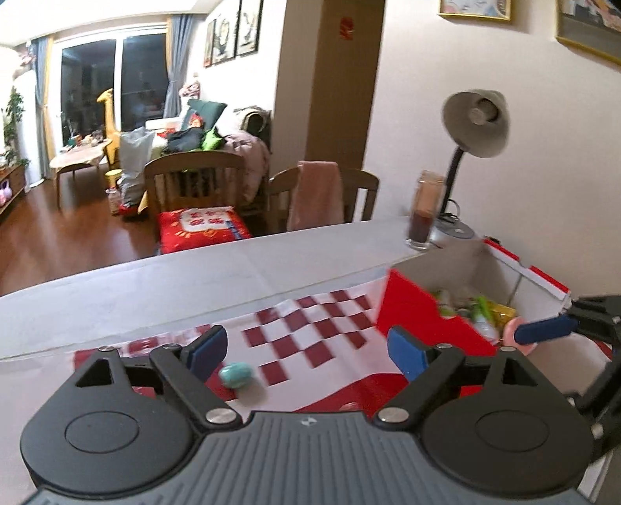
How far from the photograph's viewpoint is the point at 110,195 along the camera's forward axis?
83.32 inches

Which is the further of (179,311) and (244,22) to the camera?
(244,22)

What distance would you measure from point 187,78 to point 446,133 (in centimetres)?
428.7

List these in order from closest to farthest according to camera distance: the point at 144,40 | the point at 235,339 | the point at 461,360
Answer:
1. the point at 461,360
2. the point at 235,339
3. the point at 144,40

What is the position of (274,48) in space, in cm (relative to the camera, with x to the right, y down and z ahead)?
(-25.0, -145.8, 171.5)

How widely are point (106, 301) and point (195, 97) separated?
14.488ft

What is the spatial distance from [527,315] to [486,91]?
0.419 m

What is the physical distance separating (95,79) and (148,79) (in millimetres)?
877

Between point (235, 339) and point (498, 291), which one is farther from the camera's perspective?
point (498, 291)

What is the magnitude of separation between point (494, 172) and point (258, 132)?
1624mm

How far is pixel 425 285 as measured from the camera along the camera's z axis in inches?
17.43

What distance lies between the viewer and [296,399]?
30.8 centimetres

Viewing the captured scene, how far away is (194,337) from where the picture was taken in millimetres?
366

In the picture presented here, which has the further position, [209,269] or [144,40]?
[144,40]

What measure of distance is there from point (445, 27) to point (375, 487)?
1165 millimetres

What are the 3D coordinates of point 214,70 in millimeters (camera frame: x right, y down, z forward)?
(-1186, -2271, 3006)

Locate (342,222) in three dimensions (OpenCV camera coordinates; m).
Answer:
(0.126, -0.119, 1.153)

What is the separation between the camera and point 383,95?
1.062 meters

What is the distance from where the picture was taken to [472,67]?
27.57 inches

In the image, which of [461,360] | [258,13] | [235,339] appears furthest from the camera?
[258,13]

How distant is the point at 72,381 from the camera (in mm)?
61

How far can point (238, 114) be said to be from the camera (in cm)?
191.3

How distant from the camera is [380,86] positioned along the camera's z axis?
1061 millimetres
